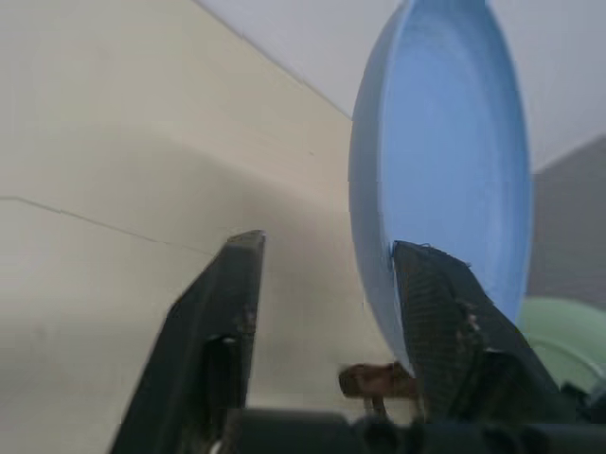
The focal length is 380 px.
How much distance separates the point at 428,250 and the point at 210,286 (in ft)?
0.17

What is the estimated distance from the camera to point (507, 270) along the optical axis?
0.23 metres

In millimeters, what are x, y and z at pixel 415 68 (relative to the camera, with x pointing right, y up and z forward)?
(54, 78, 181)

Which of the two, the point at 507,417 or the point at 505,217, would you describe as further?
the point at 505,217

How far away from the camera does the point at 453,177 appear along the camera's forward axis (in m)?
0.21

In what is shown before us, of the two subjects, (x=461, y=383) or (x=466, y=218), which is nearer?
(x=461, y=383)

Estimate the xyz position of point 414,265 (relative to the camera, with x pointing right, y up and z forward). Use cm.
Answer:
(2.6, -0.9, 8.7)

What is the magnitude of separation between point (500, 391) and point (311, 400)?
10.15 inches

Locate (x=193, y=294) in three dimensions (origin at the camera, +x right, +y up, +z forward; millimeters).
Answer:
(-21, -13, 71)

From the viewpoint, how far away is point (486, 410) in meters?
0.07

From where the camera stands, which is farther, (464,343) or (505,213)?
(505,213)

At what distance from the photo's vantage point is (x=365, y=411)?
0.32 m

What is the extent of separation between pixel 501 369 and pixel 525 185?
0.22 m

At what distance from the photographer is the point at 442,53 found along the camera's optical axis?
0.20 meters

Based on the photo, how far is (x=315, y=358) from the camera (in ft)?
1.05

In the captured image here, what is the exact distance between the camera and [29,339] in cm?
19.4

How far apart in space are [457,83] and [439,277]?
6.79 inches

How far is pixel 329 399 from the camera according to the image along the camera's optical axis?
1.008ft

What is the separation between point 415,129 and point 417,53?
0.120 ft

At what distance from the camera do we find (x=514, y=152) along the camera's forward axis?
0.799 ft
